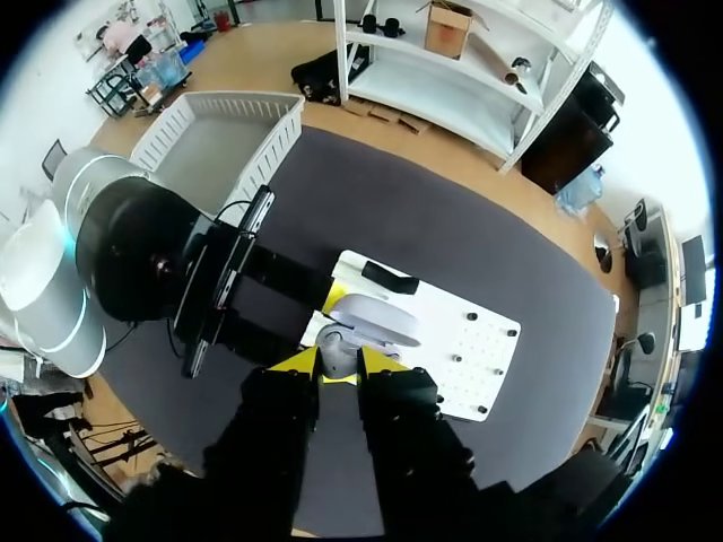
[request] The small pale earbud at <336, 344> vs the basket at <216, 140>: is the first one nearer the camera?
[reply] Yes
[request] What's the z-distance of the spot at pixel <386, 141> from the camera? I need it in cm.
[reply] The depth is 125.0 cm.
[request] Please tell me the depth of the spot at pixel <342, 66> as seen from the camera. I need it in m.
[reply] Approximately 1.039 m.
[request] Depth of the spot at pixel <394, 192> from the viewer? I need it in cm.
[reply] The spot at pixel <394, 192> sits about 34.4 cm away.
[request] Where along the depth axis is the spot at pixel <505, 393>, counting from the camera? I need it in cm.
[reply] Estimated at 26.6 cm.
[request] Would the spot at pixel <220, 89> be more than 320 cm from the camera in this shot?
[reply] No
